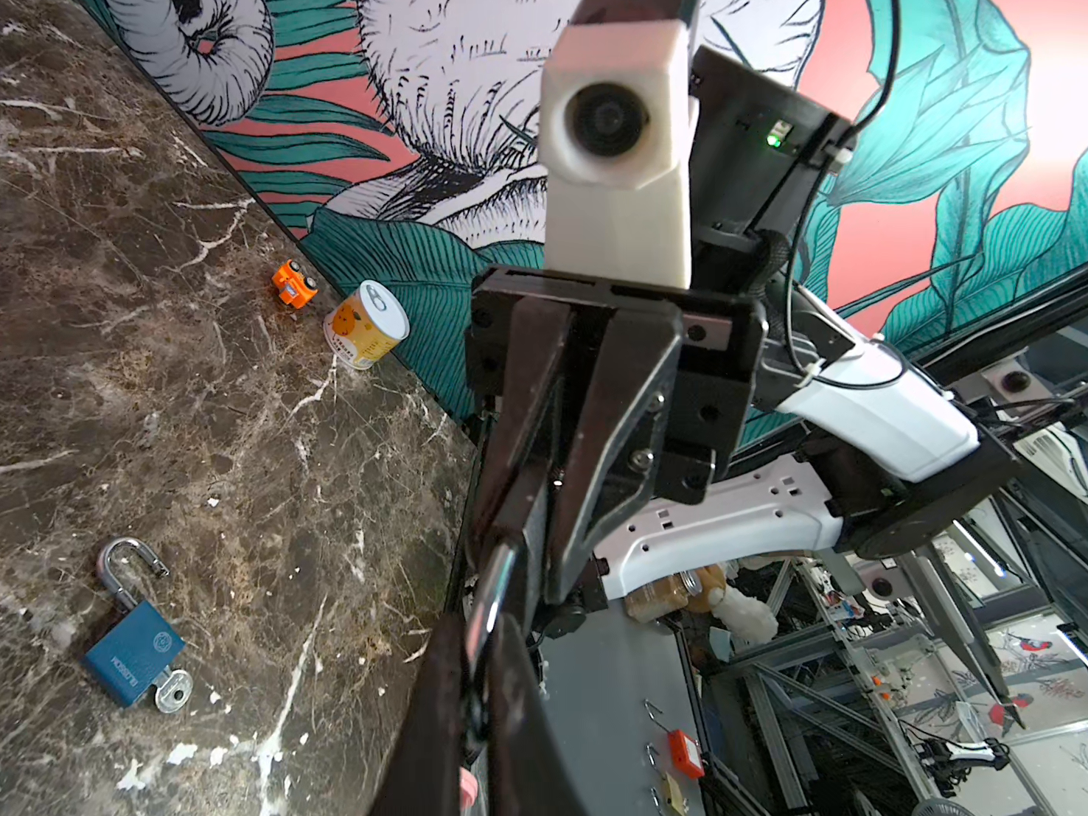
How wide does the can at 366,324 measure? [inches] Just the number.
4
Which one is less deep in the scene, the blue padlock at 130,659 or the can at 366,324?
blue padlock
